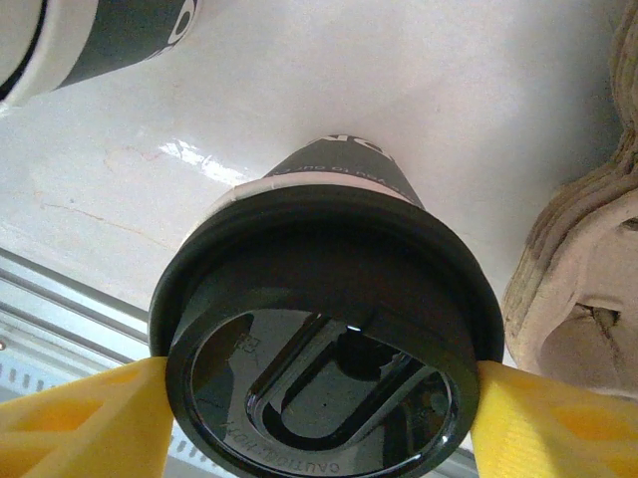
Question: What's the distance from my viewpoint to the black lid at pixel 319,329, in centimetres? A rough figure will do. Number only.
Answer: 8

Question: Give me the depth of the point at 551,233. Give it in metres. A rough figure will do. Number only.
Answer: 0.14

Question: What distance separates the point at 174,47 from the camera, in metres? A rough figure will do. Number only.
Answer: 0.18

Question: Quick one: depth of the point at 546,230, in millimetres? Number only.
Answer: 149

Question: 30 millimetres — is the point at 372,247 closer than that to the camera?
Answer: No

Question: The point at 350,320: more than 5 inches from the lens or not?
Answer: No

